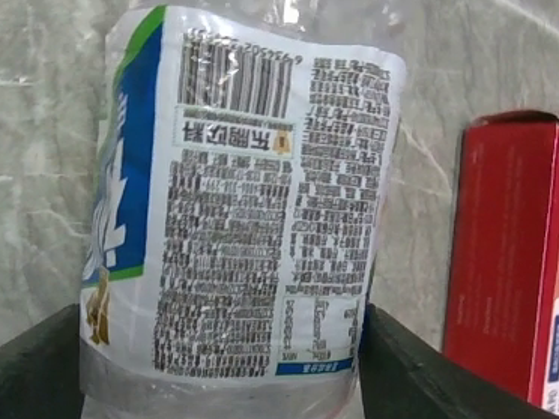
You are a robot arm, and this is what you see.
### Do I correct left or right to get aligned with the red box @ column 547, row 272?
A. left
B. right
B

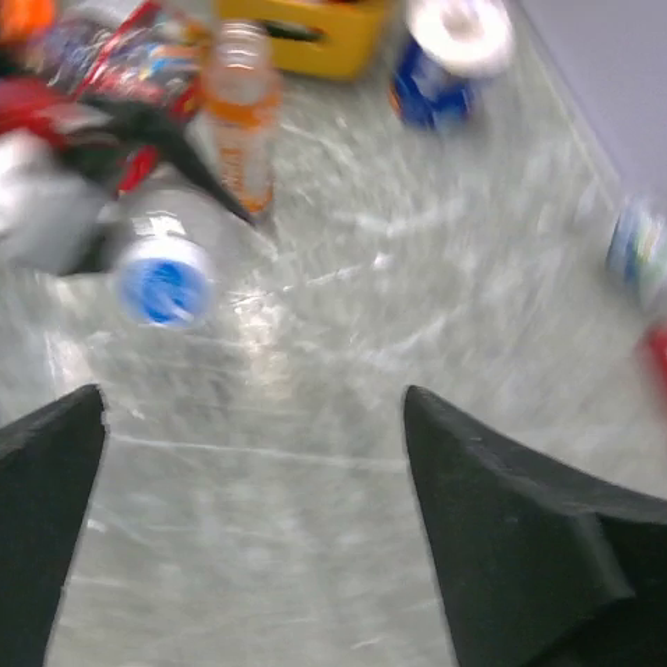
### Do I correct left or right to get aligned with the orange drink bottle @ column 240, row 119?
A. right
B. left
B

